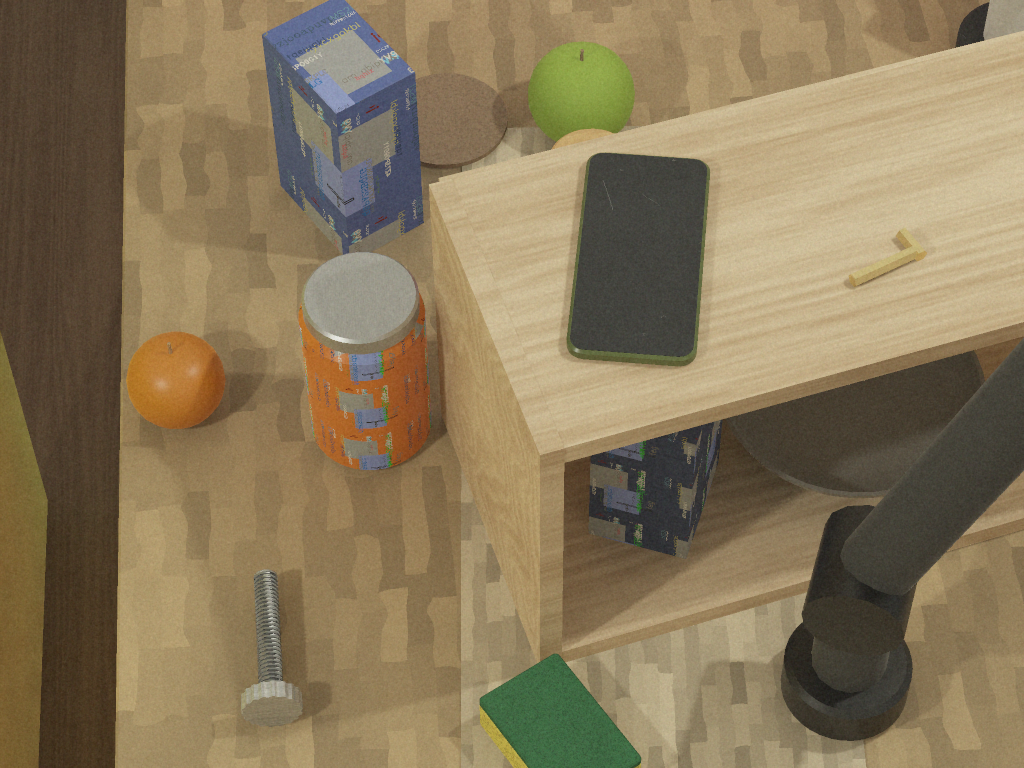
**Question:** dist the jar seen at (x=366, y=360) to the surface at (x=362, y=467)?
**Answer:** 0.12 meters

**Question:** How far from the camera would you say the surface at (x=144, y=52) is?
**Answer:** 1.94 meters

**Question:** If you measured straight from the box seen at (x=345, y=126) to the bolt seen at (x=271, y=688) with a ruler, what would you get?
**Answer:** 0.39 meters

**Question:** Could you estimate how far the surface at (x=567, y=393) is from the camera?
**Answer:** 1.44 meters

